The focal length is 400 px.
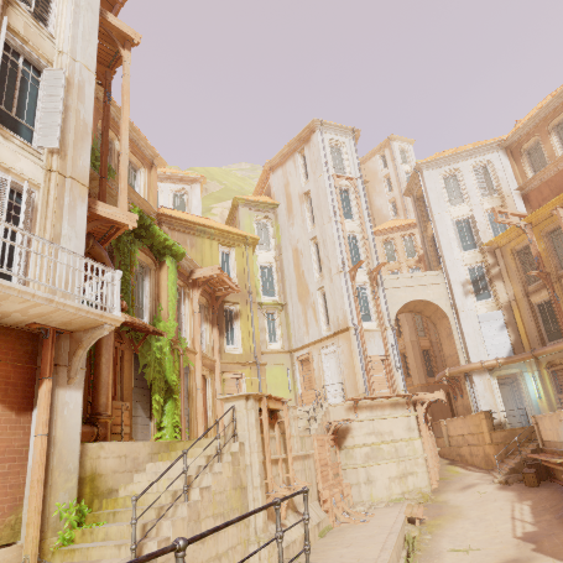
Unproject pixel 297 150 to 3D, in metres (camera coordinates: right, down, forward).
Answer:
(1.40, -10.04, 32.05)

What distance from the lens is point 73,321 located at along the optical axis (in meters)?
8.26

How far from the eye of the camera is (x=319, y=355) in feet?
83.6

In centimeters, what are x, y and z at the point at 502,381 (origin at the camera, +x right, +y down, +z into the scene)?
(1542, 699, 2574)

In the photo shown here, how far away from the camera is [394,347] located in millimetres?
24024

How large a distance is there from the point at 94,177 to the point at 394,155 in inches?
1893

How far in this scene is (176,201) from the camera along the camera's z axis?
3701 cm

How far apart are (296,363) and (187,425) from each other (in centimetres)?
1066

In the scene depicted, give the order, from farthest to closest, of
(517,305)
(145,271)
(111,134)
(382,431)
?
(517,305) → (111,134) → (382,431) → (145,271)

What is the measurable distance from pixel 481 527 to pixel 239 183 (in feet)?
211

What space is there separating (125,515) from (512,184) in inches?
1199

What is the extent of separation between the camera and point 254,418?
1048 cm

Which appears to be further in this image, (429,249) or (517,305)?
(429,249)

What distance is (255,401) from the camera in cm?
1080

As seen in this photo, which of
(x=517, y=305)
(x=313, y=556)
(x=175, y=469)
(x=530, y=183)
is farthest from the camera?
(x=530, y=183)

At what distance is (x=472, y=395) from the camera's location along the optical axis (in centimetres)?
2384

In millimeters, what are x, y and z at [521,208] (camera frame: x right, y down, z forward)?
(16871, -5038, 27046)

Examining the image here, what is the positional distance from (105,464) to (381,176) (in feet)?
177

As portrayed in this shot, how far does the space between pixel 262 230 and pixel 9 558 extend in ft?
88.7

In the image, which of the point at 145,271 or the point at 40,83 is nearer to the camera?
the point at 40,83

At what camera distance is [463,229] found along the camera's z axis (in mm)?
28564

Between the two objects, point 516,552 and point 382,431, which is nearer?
point 516,552

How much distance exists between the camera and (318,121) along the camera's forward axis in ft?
99.6
